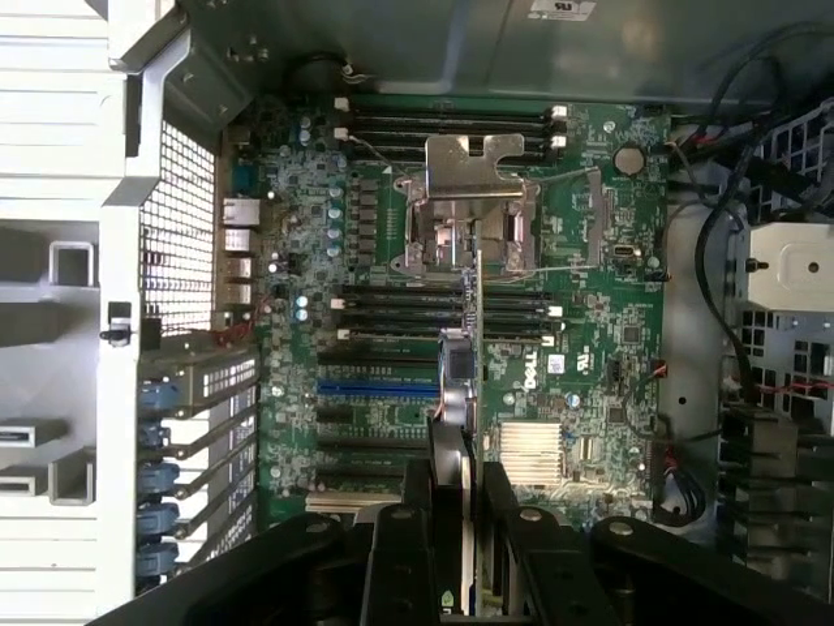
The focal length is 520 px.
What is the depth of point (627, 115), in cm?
35.4
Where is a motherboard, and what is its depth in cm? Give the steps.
Position in the image: (357, 299)
Opposite edges: (257, 311), (661, 311)
Apparent span = 661 - 257 = 404 px
Actual span ~ 28.3 cm
Depth = focal length * actual span / apparent span = 520 * 28.3 / 404 = 36.4 cm
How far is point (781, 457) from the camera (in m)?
0.289
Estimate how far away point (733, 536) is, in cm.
30.7
